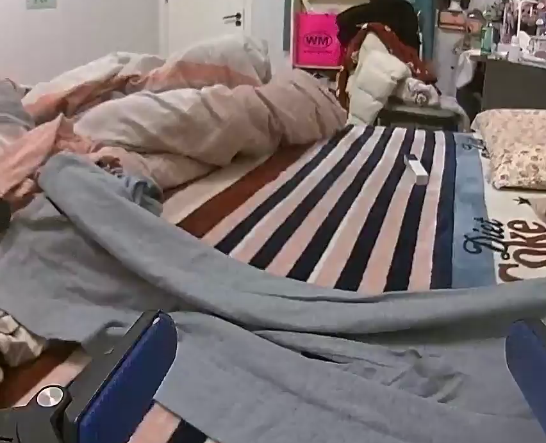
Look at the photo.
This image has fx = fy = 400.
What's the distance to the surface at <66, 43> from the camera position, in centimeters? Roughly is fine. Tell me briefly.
Measured from the camera, the surface at <66, 43> is 237 cm away.
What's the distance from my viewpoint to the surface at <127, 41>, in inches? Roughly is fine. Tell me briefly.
The surface at <127, 41> appears at a camera distance of 117 in.
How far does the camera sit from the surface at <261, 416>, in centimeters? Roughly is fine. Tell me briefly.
In camera coordinates, the surface at <261, 416> has a depth of 34 cm.
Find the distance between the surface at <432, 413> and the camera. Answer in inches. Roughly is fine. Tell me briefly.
Relative to the camera, the surface at <432, 413> sits at a depth of 12 in.
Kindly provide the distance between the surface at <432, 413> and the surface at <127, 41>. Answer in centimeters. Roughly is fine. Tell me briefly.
The real-world distance between the surface at <432, 413> and the surface at <127, 41> is approximately 345 cm.
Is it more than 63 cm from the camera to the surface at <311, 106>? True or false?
true
